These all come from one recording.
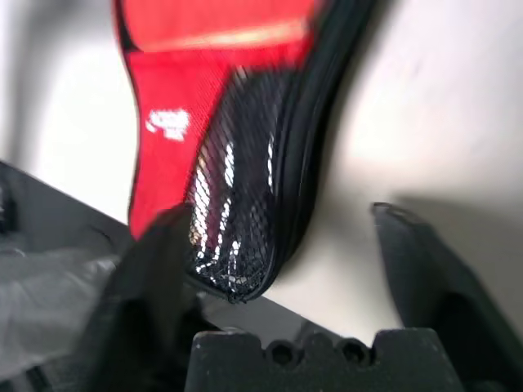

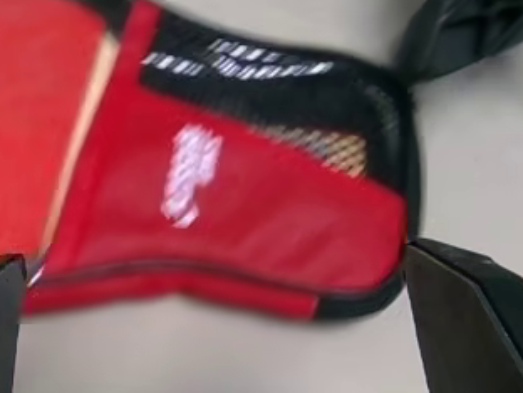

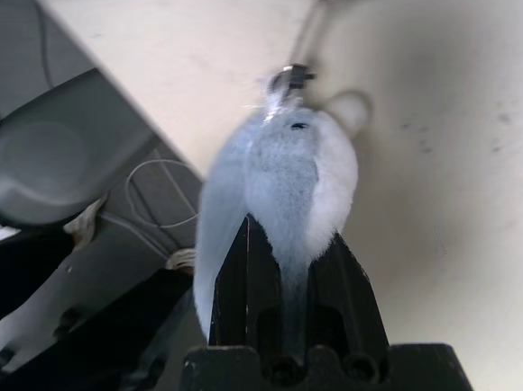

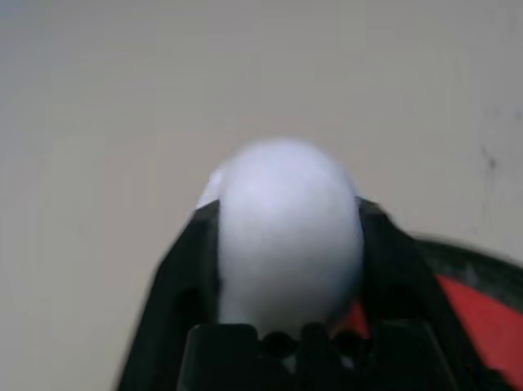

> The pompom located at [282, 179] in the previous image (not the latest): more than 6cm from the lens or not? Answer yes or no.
Yes
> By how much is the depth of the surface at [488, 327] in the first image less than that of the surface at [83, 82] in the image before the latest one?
21.4cm
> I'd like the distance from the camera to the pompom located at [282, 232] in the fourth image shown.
11.0cm
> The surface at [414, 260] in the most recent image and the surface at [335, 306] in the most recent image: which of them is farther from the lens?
The surface at [335, 306] in the most recent image
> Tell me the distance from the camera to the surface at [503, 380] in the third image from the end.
9.4cm
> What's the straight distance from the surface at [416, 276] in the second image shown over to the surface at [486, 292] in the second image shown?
2.3cm
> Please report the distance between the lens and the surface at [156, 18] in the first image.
18.2cm
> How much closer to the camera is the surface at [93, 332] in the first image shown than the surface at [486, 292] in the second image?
3.7cm
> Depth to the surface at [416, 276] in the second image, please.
12.8cm
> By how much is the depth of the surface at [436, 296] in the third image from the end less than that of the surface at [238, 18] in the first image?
3.0cm
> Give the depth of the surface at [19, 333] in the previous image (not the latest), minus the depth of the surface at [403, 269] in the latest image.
109.9cm
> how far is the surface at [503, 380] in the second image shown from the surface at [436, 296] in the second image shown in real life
2.6cm
